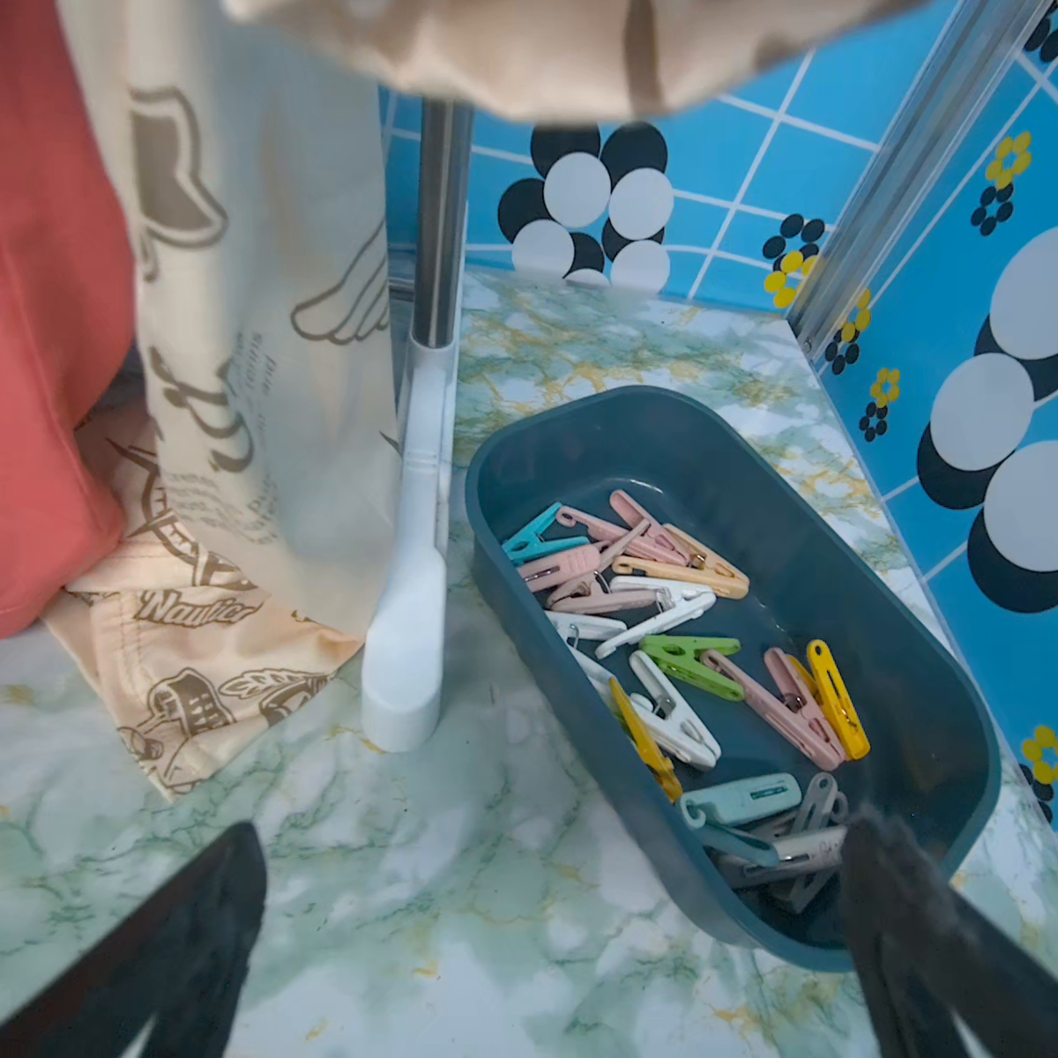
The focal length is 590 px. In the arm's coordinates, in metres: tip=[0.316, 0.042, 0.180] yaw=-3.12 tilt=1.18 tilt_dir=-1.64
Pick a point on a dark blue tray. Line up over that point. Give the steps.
Dark blue tray: pixel (940, 697)
Going straight down, the gripper lands at: (439, 970)
Error right in the image ≈ 0.212 m
Error up in the image ≈ 0.098 m
Image right, in the arm's axes = (cos(yaw), sin(yaw)) = (cos(-3.12), sin(-3.12)) = (-1.000, -0.022)
Image up, in the arm's axes = (-sin(yaw), cos(yaw)) = (0.022, -1.000)
Move = error right × image right + error up × image up = 0.212 × (-1.000, -0.022) + 0.098 × (0.022, -1.000) = (-0.210, -0.103) m
New position = tip + move = (0.316, 0.042) + (-0.210, -0.103) = (0.106, -0.061) m
Distance to move = √((-0.210)² + (-0.103)²) = 0.234 m
Lined up already (within 0.02 m)? 0.234 ≥ 0.02, so no
